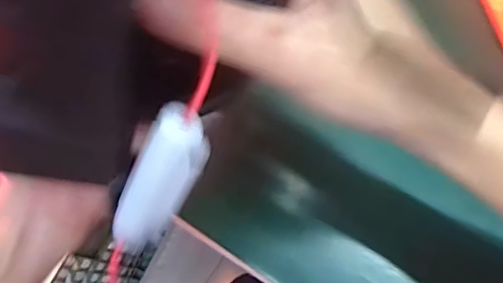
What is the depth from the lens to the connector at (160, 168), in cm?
16.1
